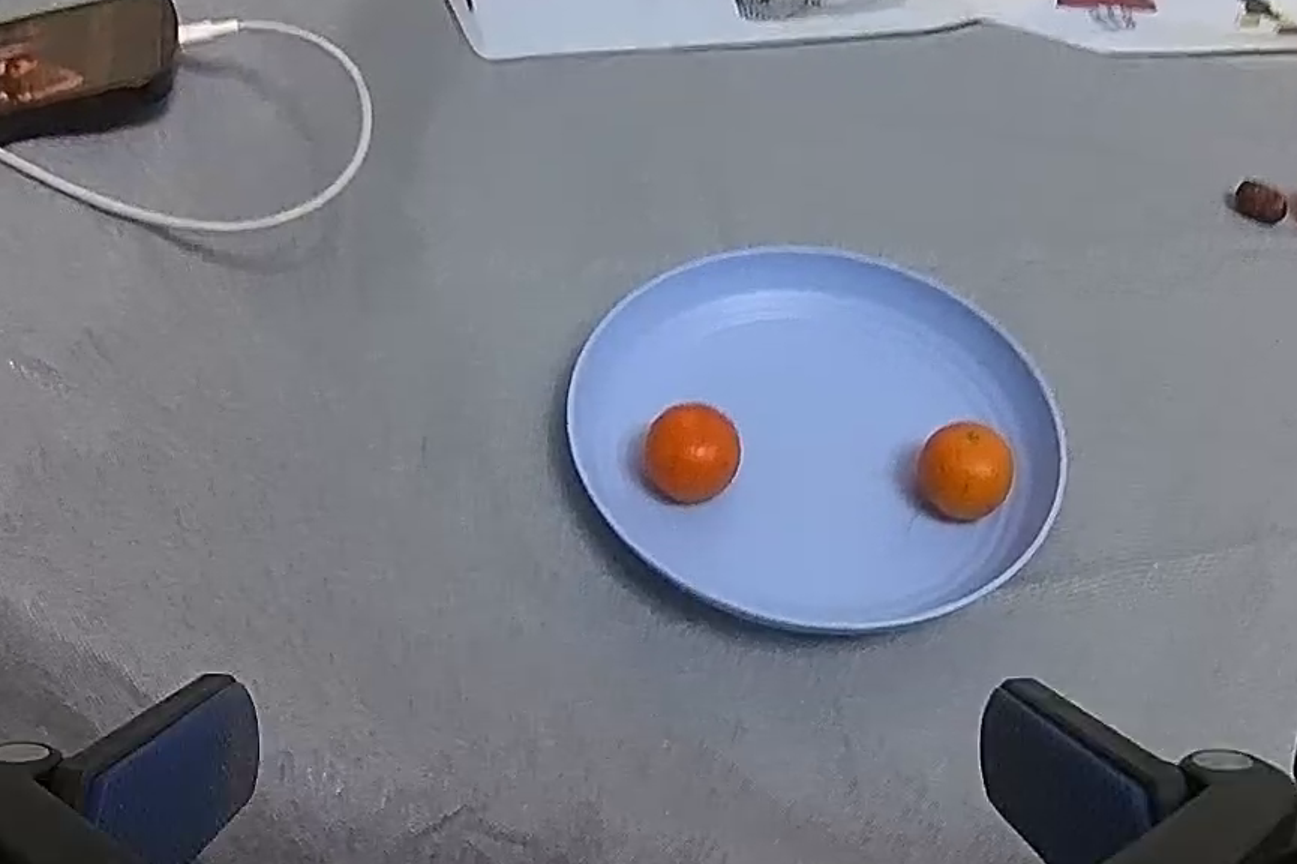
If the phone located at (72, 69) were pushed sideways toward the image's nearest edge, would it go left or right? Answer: Left
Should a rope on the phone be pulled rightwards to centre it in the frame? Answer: Yes
